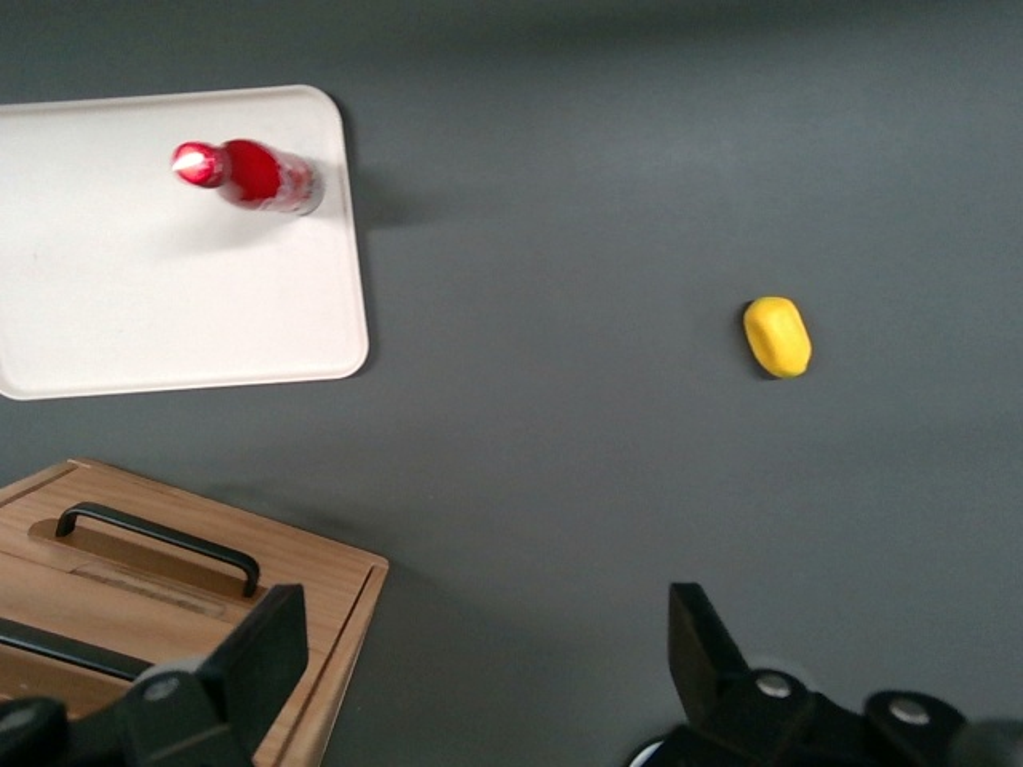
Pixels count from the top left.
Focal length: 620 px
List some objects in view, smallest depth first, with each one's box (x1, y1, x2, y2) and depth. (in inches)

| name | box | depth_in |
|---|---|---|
| red bottle | [171, 139, 323, 214] | 16.7 |
| wooden drawer box | [0, 460, 387, 767] | 18.4 |
| yellow block | [743, 297, 812, 379] | 22.0 |
| white tray | [0, 86, 368, 399] | 22.9 |

